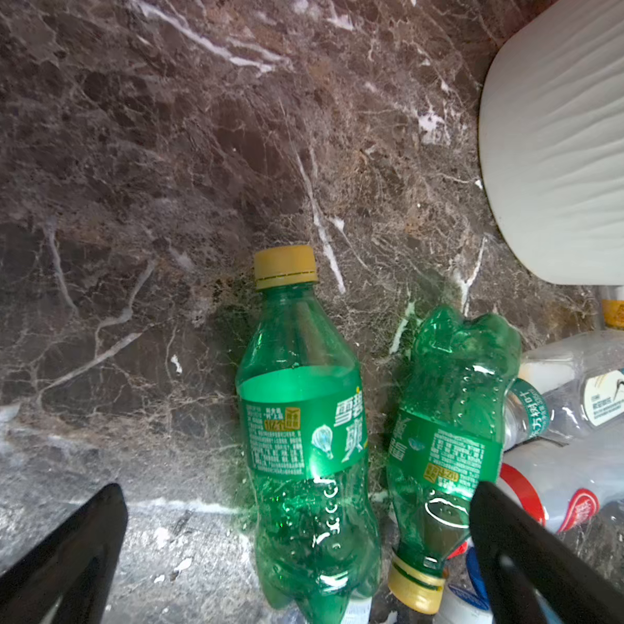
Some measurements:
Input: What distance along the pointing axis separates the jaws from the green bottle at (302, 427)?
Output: Estimated 0.05 metres.
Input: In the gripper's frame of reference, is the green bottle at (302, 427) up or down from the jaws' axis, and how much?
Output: Shift 0.02 metres down.
